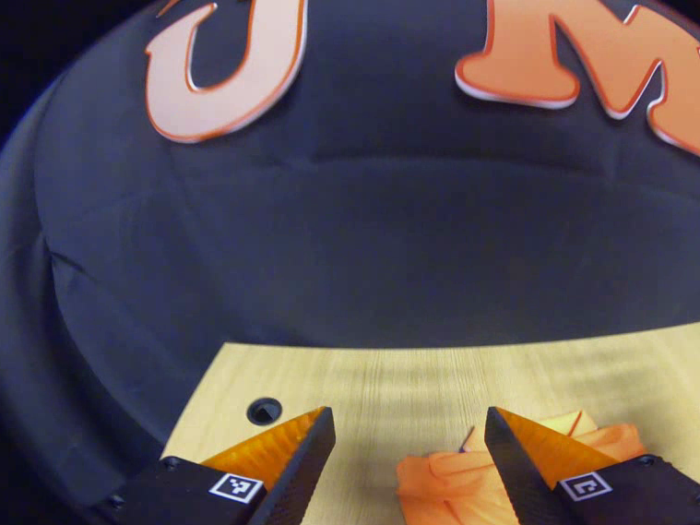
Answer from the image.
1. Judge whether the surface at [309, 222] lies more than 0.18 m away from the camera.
yep
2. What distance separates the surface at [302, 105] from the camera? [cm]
28.3 cm
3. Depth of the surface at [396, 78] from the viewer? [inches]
9.6 in
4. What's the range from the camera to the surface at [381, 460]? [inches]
10.9 in
